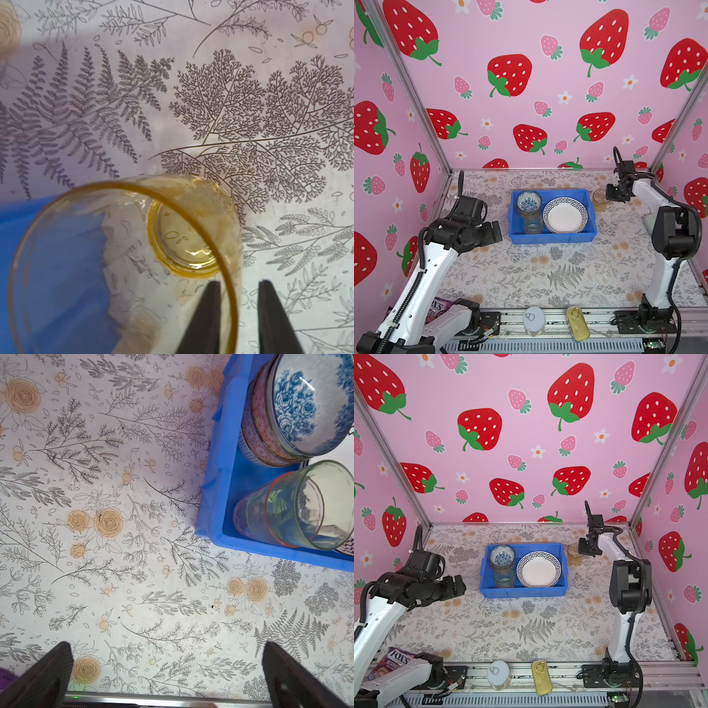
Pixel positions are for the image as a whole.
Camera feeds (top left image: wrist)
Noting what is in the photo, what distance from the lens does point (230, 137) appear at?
16.8 cm

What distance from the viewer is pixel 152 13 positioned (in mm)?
177

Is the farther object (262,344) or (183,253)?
(183,253)

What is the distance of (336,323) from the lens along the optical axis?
0.16 meters

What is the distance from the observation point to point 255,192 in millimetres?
167

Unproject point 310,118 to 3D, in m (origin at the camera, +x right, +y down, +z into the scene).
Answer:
(0.084, -0.034, 0.148)

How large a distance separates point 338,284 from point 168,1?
0.21 m

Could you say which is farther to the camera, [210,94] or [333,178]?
[210,94]

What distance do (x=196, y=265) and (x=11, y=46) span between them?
20.2 cm

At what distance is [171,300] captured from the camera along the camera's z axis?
0.652 feet

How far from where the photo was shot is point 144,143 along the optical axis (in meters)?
0.19

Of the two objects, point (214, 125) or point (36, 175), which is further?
point (36, 175)

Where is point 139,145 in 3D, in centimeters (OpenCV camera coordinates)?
(-2.4, -2.1, 19.3)

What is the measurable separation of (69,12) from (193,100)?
0.11 metres

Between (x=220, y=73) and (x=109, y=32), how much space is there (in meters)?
0.08

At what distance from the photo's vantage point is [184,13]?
0.555ft

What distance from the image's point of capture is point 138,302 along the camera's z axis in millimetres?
208

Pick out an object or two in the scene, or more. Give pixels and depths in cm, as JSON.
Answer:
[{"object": "amber tumbler", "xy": [129, 276], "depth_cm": 20.8}]
